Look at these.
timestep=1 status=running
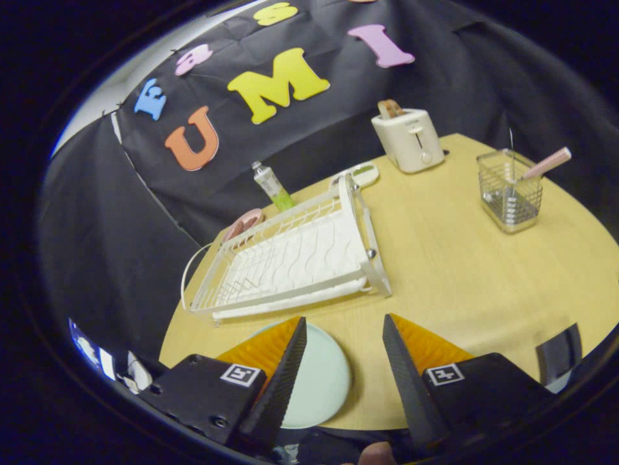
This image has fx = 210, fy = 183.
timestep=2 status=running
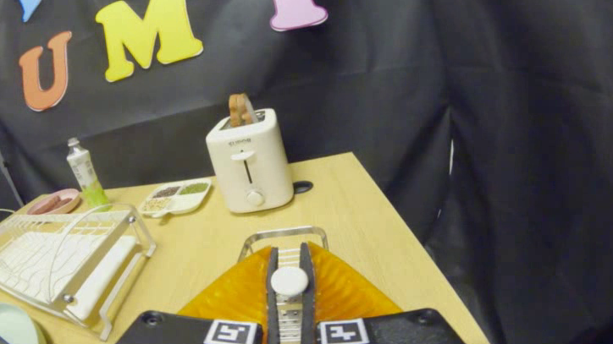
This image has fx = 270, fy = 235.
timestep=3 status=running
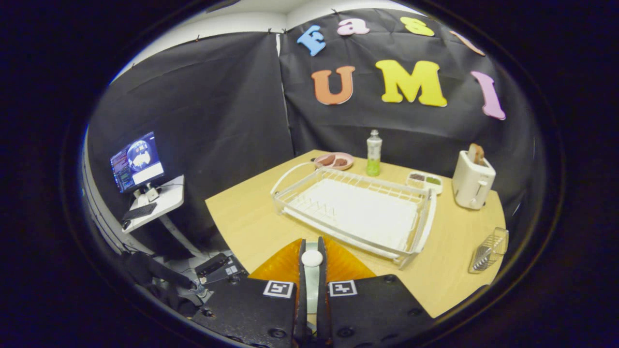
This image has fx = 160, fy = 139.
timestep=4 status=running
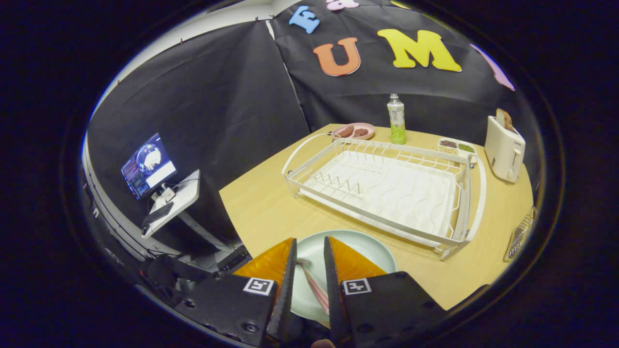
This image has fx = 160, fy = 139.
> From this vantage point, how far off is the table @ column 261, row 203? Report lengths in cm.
40.7
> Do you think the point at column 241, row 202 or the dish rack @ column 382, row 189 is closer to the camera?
dish rack @ column 382, row 189
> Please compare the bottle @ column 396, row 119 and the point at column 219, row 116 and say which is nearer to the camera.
bottle @ column 396, row 119
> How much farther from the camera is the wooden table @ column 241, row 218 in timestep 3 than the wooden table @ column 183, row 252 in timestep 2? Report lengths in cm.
7.3
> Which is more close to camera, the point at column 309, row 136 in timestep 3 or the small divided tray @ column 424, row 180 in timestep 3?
small divided tray @ column 424, row 180 in timestep 3
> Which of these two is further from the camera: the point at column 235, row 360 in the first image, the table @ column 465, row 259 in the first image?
table @ column 465, row 259 in the first image
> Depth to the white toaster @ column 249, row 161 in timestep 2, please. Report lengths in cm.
40.4
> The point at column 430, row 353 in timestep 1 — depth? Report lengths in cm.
7.3
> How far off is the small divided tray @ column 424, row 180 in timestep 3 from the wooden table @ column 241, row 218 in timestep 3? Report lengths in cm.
71.4
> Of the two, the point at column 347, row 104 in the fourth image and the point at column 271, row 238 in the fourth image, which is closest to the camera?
point at column 271, row 238 in the fourth image
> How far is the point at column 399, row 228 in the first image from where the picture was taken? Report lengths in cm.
32.4
